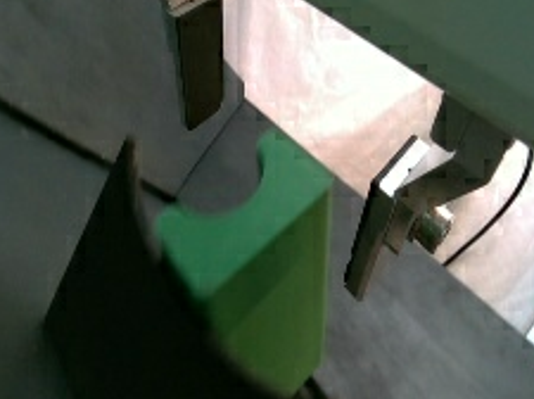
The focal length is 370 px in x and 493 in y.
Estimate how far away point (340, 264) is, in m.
0.410
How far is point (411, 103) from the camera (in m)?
0.558
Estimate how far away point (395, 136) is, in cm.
55.9
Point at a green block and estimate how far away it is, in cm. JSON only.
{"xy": [257, 269], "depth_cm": 12.7}
